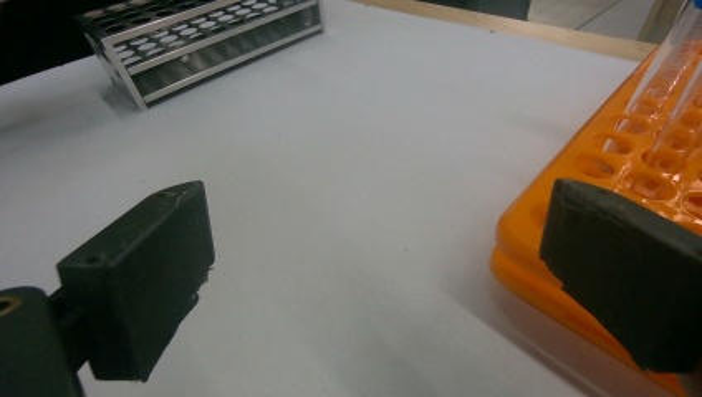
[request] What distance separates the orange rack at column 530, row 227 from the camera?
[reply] Somewhere near 15.1 cm.
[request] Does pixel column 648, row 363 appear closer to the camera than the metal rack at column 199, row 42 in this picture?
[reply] Yes.
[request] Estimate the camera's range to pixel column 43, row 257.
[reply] 23.4 cm, roughly.
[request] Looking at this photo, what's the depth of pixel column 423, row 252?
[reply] 20.7 cm.
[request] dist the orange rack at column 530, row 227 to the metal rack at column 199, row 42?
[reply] It comes to 36.0 cm.
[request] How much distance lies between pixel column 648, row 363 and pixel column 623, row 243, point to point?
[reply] Approximately 2.2 cm.
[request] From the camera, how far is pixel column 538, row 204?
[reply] The depth is 16.0 cm.
